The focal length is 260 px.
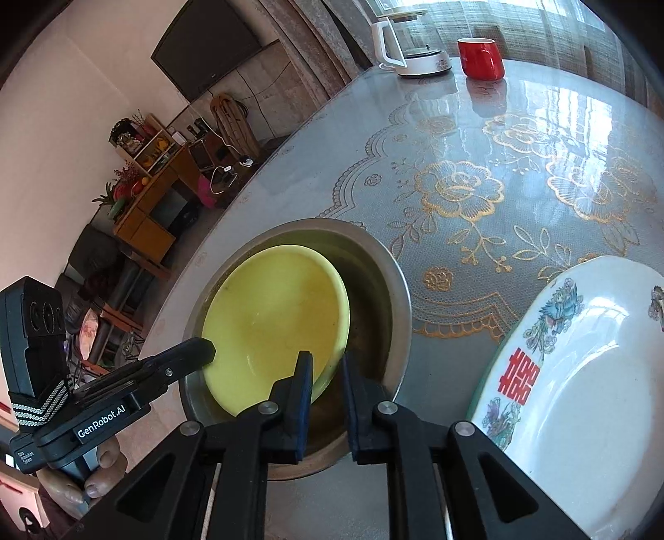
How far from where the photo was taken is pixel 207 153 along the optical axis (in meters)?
1.760

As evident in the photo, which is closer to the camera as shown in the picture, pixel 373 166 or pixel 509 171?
pixel 509 171

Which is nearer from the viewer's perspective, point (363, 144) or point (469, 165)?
point (469, 165)

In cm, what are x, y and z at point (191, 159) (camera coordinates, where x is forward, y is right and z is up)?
(203.1, -133.7, 129.5)

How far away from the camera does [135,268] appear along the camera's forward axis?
2.007m

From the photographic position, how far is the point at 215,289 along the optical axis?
200 millimetres

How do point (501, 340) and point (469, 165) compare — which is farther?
point (469, 165)

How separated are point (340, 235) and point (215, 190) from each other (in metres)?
1.811

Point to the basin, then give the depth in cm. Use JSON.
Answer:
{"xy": [394, 298], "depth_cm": 12.5}

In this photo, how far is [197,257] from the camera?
36.0 centimetres

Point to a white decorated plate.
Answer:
(580,395)

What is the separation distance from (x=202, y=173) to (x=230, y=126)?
0.735m

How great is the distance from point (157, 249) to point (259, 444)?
2769 millimetres

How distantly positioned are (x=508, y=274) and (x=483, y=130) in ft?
0.699

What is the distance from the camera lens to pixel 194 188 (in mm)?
2205

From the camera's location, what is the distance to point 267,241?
198mm

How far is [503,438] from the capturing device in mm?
73

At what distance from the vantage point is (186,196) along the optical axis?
2.495 meters

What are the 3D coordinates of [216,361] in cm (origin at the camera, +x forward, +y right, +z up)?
(16.7, -7.9, -5.1)
